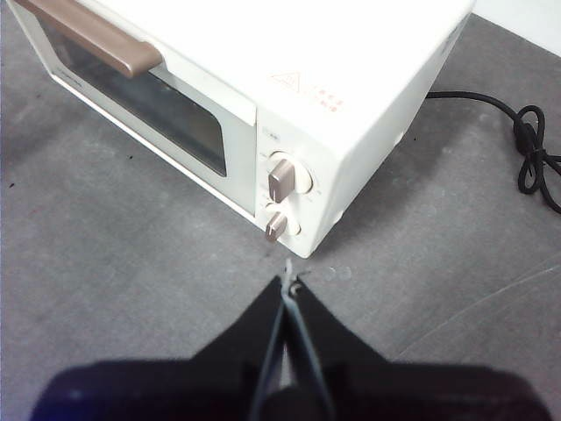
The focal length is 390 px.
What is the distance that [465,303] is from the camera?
0.40 metres

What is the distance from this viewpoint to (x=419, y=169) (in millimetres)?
476

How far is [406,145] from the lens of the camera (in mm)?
492

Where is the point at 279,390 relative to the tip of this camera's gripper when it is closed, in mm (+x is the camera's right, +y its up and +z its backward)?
(-2, -26, 20)

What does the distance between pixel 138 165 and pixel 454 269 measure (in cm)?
36.1

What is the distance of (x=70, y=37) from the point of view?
0.28m

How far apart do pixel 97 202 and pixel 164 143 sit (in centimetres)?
9.7

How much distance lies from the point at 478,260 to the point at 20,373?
449 mm

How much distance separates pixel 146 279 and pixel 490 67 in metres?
0.54

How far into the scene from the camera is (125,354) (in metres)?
0.35

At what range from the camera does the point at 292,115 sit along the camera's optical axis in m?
0.23

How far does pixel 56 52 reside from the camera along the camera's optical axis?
40.6 cm

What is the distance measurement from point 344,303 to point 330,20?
0.833ft

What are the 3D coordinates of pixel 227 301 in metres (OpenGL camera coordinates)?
(-0.058, -0.089, -0.383)

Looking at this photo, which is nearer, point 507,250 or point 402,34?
point 402,34

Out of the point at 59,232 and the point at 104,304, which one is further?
the point at 59,232

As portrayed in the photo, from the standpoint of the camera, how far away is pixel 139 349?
35.4 centimetres

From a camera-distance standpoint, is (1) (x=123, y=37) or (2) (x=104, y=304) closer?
(1) (x=123, y=37)

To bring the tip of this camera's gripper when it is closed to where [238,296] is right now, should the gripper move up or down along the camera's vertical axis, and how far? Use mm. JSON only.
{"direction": "down", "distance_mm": 59}

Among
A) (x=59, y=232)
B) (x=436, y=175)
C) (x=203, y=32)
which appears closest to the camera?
(x=203, y=32)

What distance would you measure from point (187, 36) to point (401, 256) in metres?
0.29

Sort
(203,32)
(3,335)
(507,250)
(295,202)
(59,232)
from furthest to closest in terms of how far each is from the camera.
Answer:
(507,250), (59,232), (3,335), (295,202), (203,32)

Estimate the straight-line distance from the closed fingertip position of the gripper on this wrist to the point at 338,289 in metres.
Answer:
0.27

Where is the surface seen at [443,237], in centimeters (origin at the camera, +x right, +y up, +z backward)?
(17.1, -3.1, -43.5)

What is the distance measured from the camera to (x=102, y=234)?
401 millimetres

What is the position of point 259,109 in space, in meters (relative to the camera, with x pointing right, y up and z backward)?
(-0.017, 0.062, -0.244)

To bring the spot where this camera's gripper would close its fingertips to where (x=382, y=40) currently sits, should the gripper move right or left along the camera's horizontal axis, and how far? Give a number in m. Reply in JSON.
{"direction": "right", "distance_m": 0.065}
